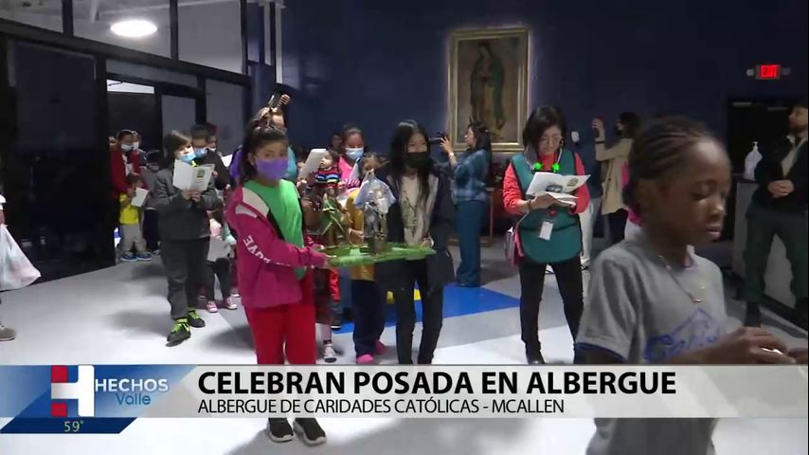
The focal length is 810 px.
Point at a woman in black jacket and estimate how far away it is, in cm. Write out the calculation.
Position in the image: (418, 228)
Opposite edges: (412, 120), (420, 363)
Span in pixels = √((420 − 412)² + (363 − 120)²) = 243 px
Real span ≈ 140.4 cm
Depth = focal length × real span / span in pixels = 810 × 140.4 / 243 = 468.0 cm
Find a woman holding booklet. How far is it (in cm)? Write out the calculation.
Position in the image: (547, 222)
Opposite edges: (543, 362), (545, 106)
Span in pixels = √((545 − 543)² + (362 − 106)²) = 256 px
Real span ≈ 133.0 cm
Depth = focal length × real span / span in pixels = 810 × 133.0 / 256 = 420.8 cm
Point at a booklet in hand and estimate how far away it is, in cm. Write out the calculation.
Position in the image: (555, 184)
Opposite edges: (529, 186), (589, 177)
Span in pixels = √((589 − 529)² + (186 − 177)²) = 61 px
Real span ≈ 31.2 cm
Depth = focal length × real span / span in pixels = 810 × 31.2 / 61 = 414.3 cm
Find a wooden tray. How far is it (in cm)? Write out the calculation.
Position in the image: (369, 259)
Opposite edges: (325, 253), (435, 252)
Span in pixels = √((435 − 325)² + (253 − 252)²) = 110 px
Real span ≈ 62.1 cm
Depth = focal length × real span / span in pixels = 810 × 62.1 / 110 = 457.3 cm
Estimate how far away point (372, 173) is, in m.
4.520
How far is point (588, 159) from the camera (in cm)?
399.3
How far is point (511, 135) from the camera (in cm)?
407.6
